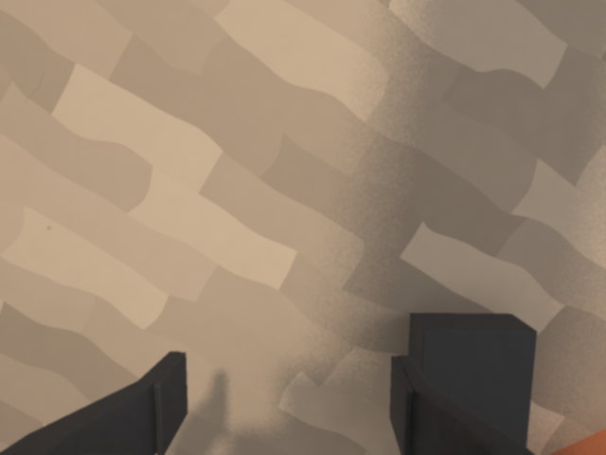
Question: Tell me which of the box located at (x=478, y=364) and the spot at (x=335, y=407) sits nearer to the lens. Use a full sentence.
Answer: Looking at the box located at (x=478, y=364) and the spot at (x=335, y=407), the camera sits closer to the box located at (x=478, y=364).

Question: Distance of the spot at (x=545, y=153) from the lens? Use a full sentence.
Answer: The camera depth at the spot at (x=545, y=153) is 0.20 m.

Question: Could you estimate how far the spot at (x=6, y=15) is from the camera? Use a full sentence.
Answer: The spot at (x=6, y=15) lies at roughly 0.20 m from the camera.

